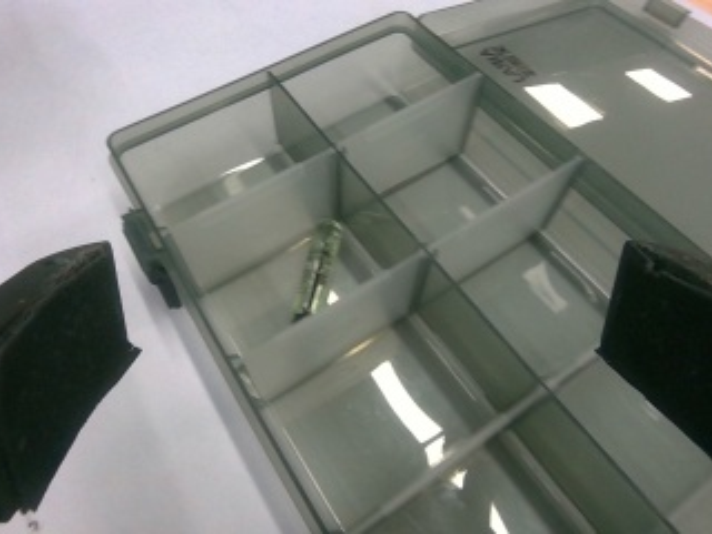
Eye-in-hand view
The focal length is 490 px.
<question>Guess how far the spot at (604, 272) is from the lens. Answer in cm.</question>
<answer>Relative to the camera, the spot at (604, 272) sits at a depth of 18.7 centimetres.</answer>
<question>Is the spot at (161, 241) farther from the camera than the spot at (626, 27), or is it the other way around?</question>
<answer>Between the spot at (161, 241) and the spot at (626, 27), the object deeper in the scene is the spot at (626, 27).</answer>
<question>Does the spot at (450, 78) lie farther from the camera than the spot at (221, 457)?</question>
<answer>yes</answer>
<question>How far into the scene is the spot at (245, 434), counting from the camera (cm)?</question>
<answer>The depth at the spot at (245, 434) is 15.5 centimetres.</answer>
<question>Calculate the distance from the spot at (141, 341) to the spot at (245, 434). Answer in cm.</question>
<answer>A straight line from the spot at (141, 341) to the spot at (245, 434) would be 5.2 centimetres long.</answer>
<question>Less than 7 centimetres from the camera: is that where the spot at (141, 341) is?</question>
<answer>no</answer>
